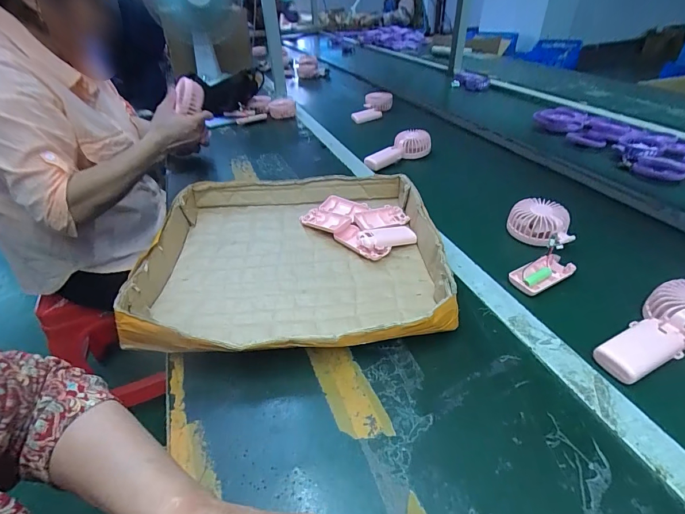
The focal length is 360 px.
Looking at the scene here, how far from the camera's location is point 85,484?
24.1 centimetres

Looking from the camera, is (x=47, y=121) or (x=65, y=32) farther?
(x=65, y=32)

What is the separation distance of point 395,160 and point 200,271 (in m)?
0.553

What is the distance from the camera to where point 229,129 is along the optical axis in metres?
1.160

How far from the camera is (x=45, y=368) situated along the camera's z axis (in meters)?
0.297

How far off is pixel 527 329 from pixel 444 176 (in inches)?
22.06

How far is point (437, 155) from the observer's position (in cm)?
91.2

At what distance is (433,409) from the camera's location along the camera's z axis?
36.0cm

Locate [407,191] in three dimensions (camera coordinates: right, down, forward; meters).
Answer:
(0.116, -0.116, 0.631)

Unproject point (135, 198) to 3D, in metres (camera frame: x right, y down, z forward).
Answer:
(-0.518, -0.146, 0.891)

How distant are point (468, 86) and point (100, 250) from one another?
4.993ft

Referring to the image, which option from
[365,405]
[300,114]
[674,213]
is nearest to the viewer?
[365,405]

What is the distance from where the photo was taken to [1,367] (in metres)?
0.259

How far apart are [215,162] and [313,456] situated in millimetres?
782

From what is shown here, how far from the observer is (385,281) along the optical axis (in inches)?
20.15

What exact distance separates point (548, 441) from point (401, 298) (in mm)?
218

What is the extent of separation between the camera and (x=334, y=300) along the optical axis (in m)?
0.485

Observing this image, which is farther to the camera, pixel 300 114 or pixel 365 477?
pixel 300 114

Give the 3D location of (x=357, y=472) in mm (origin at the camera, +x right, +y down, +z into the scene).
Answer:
(14, 194, 318)

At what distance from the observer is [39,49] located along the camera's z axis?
2.182 feet

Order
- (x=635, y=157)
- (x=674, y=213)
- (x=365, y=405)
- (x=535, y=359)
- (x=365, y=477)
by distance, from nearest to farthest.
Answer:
1. (x=365, y=477)
2. (x=365, y=405)
3. (x=535, y=359)
4. (x=674, y=213)
5. (x=635, y=157)

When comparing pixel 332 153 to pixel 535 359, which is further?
pixel 332 153

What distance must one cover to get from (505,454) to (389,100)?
110.5cm
